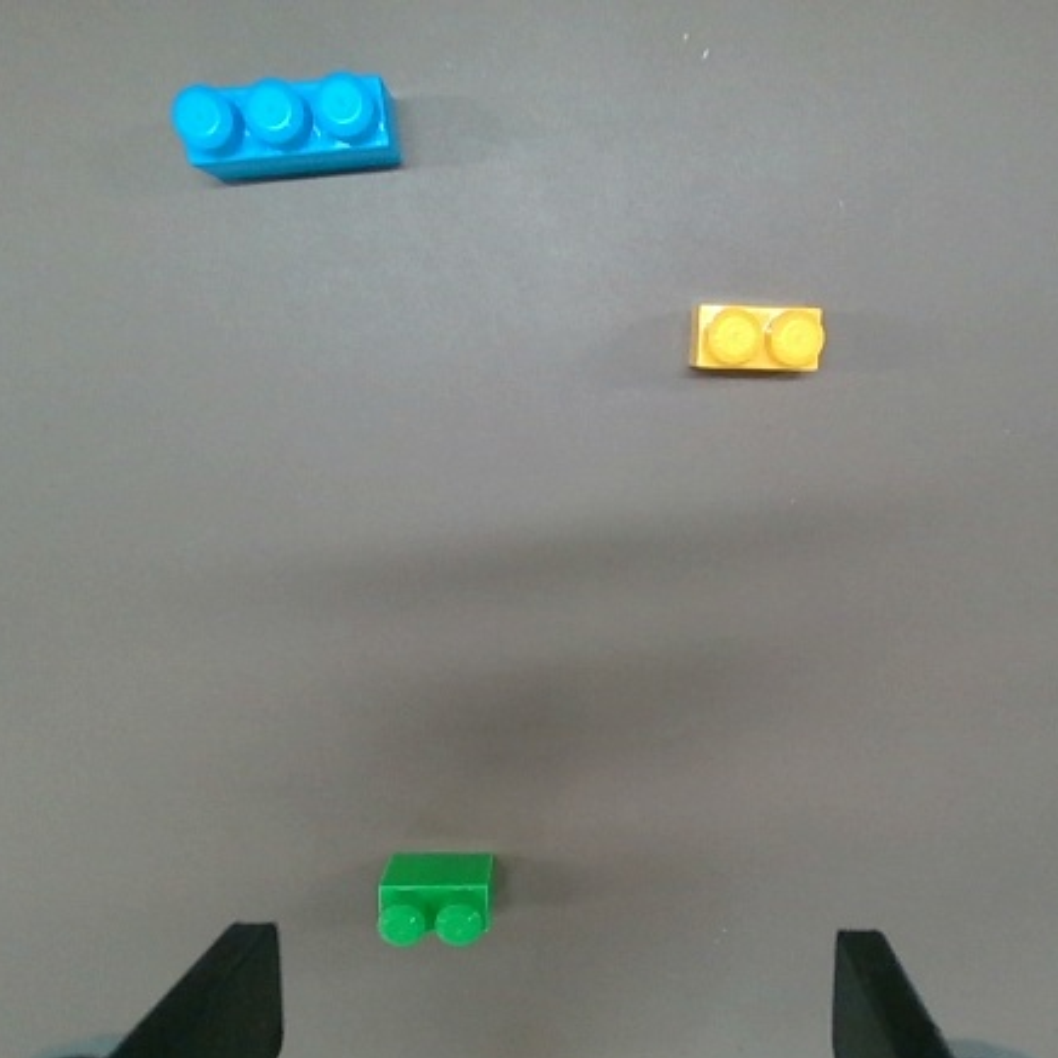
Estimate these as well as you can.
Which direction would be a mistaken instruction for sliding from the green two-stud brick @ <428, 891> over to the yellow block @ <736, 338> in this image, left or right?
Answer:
Left
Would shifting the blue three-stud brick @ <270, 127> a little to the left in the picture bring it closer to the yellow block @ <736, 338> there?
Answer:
No
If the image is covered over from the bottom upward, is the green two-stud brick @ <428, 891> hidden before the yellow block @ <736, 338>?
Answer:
Yes
